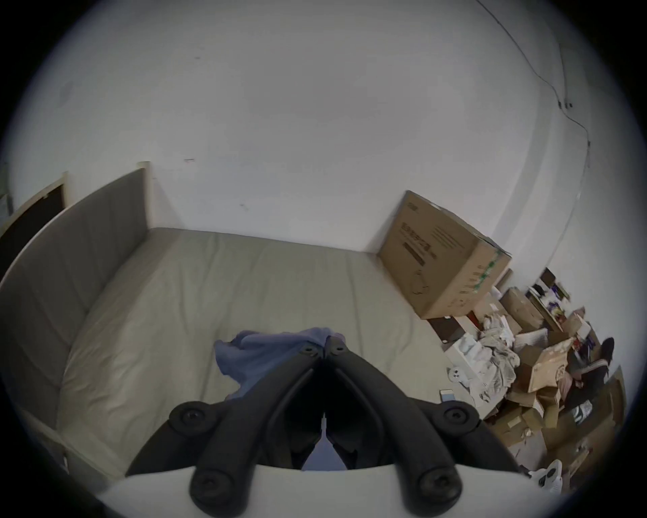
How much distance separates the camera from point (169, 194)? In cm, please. 77.4 centimeters
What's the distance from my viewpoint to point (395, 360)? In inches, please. 24.7 inches
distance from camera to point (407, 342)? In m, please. 0.719 meters
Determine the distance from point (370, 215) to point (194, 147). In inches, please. 41.9 inches
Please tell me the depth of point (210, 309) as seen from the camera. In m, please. 0.576 meters
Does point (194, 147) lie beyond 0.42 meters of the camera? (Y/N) Y
